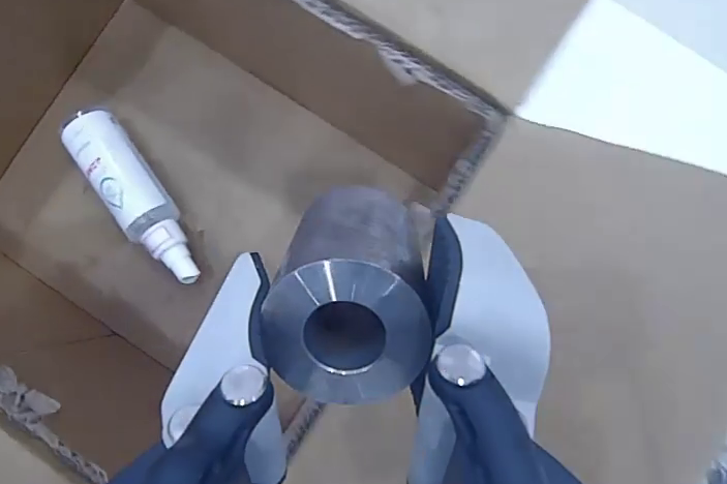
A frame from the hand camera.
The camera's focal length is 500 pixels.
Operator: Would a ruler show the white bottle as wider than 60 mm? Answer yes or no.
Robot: No.
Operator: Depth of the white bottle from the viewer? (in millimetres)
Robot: 329
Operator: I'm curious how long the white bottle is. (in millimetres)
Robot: 136
